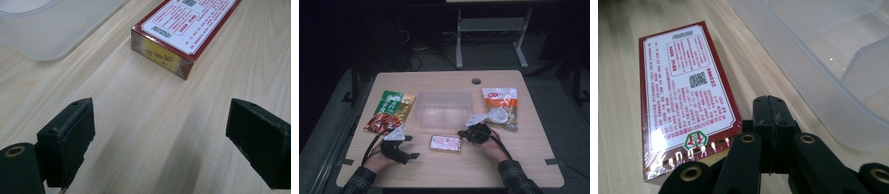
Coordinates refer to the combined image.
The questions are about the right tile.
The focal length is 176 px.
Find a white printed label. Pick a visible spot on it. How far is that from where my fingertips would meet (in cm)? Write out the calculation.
Where the fingertips would meet: at (763, 107), depth ~ 11.2 cm
White printed label: at (685, 97), depth ~ 11.5 cm
Forward = object depth - fingertip depth = 11.5 - 11.2 = 0.3 cm
Right of the fingertips ~ -5.1 cm
Down from the fingertips ~ -0.6 cm
Distance = sqrt(forward**2 + right**2 + down**2) = sqrt(0.3**2 + (-5.1)**2 + (-0.6)**2) = 5.1 cm
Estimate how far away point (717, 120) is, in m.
0.105
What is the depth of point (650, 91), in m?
0.119
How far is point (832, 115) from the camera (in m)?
0.102
